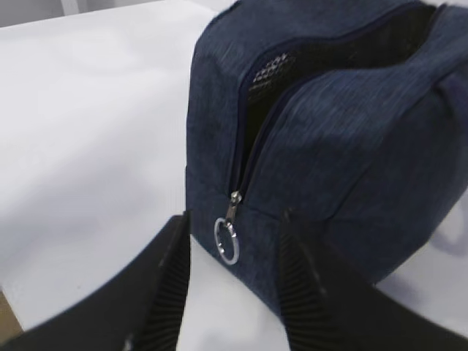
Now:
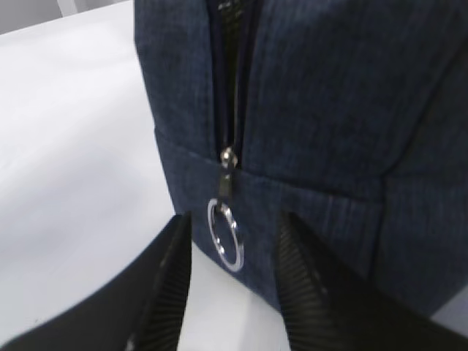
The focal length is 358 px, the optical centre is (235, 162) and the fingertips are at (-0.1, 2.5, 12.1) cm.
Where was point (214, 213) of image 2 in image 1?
[219, 227]
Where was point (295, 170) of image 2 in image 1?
[276, 211]
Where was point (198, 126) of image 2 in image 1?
[219, 174]
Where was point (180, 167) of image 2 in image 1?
[200, 196]
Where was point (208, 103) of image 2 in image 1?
[228, 164]
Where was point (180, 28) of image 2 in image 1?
[217, 122]
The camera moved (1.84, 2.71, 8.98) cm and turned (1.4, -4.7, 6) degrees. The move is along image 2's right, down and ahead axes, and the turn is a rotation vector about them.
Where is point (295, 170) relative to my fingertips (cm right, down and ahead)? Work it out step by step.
Same point in image 1: (276, 211)
Lens distortion: small
With the camera's turn undone = (276, 211) rotated by (-1.4, 4.7, -6) degrees = (312, 214)
Disparity in y = 214 − 170 = 44 px
Pixels from centre = 214 − 162 = 52 px
Depth = (focal length × move down − pixels from centre × move ahead) ÷ disparity = (358 × 2.71 − 52 × 8.98) ÷ 44 = (970.18 − 466.96) ÷ 44 = 503.22 ÷ 44 = 11.4 cm
Right of the camera = (x − centre x) × depth ÷ focal length = (295 − 235) × 11.4 ÷ 358 = 1.9 cm
Down from the camera = (y − centre y) × depth ÷ focal length = (170 − 162) × 11.4 ÷ 358 = 0.3 cm
From the fingertips = (right, down, depth) − fingertips = (1.9, 0.3, 11.4) − (-0.1, 2.5, 12.1) = (2.0, -2.2, -0.7) cm
If I closed now, would that point be between the fingertips? no
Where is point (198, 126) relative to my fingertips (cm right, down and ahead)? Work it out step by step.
Same point in image 1: (219, 174)
Lens distortion: small
With the camera's turn undone = (219, 174) rotated by (-1.4, 4.7, -6) degrees = (250, 183)
Disparity in y = 183 − 126 = 57 px
Pixels from centre = 183 − 162 = 21 px
Depth = (focal length × move down − pixels from centre × move ahead) ÷ disparity = (358 × 2.71 − 21 × 8.98) ÷ 57 = (970.18 − 188.58) ÷ 57 = 781.6 ÷ 57 = 13.7 cm
Right of the camera = (x − centre x) × depth ÷ focal length = (198 − 235) × 13.7 ÷ 358 = -1.4 cm
Down from the camera = (y − centre y) × depth ÷ focal length = (126 − 162) × 13.7 ÷ 358 = -1.4 cm
From the fingertips = (right, down, depth) − fingertips = (-1.4, -1.4, 13.7) − (-0.1, 2.5, 12.1) = (-1.3, -3.9, 1.6) cm
If I closed now, would that point be between the fingertips? no
